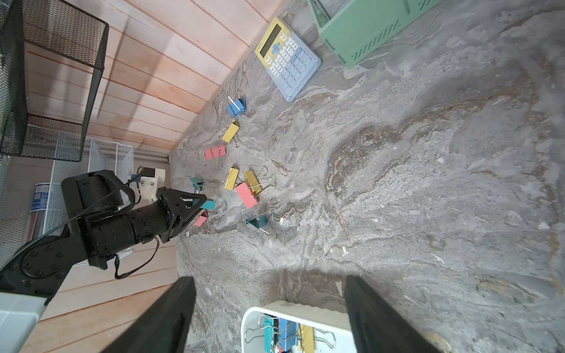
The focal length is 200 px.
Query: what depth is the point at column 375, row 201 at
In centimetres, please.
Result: 25.9 cm
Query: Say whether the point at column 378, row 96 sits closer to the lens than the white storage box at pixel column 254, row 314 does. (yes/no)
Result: Yes
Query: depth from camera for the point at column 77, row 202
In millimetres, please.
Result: 295 mm
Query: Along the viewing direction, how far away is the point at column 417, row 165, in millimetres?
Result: 232 mm
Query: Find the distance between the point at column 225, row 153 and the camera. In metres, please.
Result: 0.511 m
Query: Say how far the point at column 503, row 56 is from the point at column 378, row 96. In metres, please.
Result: 0.111 m
